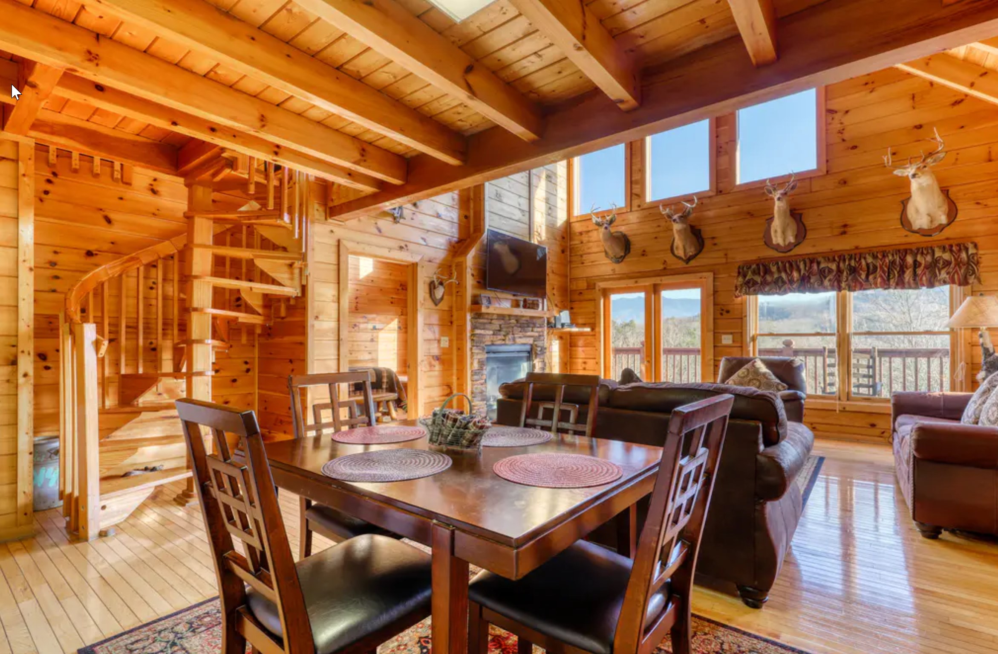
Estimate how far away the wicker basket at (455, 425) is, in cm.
171.8
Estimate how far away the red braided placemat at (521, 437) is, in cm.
196.0
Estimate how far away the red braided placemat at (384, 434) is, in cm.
199.7
